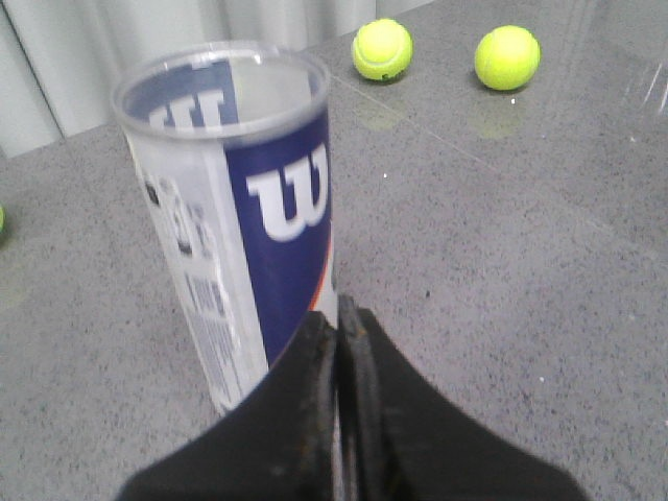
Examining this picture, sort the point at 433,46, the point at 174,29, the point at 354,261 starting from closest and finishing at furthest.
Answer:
the point at 354,261 → the point at 174,29 → the point at 433,46

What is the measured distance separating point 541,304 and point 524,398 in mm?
74

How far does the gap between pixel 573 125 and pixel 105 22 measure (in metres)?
0.485

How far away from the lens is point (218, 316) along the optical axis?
0.212m

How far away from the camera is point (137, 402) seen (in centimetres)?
31.9

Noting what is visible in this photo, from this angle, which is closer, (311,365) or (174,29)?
(311,365)

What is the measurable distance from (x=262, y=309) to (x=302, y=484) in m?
0.151

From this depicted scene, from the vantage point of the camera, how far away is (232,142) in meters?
0.161

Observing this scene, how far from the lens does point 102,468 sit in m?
0.291

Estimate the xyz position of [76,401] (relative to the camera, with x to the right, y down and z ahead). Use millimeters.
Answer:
(-161, 109, 322)

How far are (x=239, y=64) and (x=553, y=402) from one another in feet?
0.840

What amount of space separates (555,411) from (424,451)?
0.274 m

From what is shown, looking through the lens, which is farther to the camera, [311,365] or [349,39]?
[349,39]

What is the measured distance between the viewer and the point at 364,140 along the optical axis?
510 mm

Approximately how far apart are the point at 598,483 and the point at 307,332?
24.5 centimetres

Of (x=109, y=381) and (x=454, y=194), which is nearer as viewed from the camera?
(x=109, y=381)

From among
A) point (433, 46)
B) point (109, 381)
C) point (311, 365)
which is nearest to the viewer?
point (311, 365)

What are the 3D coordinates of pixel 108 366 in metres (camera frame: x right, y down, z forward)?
(-0.149, 0.092, 0.339)

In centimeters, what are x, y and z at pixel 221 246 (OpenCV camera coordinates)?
(-4.1, 0.7, 18.6)

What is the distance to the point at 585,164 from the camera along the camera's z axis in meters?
0.461

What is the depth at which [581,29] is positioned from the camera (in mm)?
661

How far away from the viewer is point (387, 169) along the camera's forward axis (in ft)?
1.551

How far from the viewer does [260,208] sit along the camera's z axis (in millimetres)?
178
